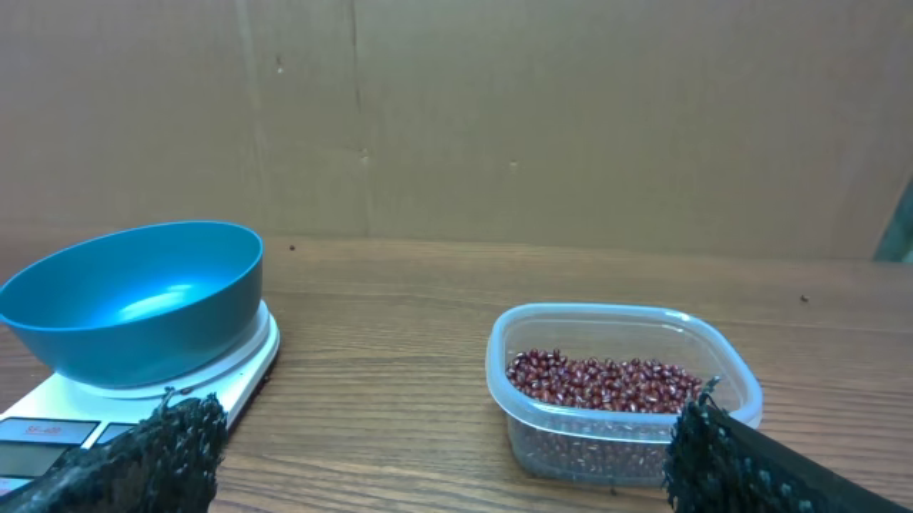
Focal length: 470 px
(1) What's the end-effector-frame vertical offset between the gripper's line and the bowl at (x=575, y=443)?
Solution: down: 13.4 cm
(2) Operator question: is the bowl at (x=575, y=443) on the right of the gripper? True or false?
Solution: true
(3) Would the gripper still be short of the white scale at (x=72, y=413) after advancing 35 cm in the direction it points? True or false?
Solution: false
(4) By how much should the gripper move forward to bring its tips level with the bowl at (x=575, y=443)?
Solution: 12.1 cm
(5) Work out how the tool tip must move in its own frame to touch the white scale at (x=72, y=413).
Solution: left: 26.1 cm, down: 15.8 cm, forward: 16.6 cm
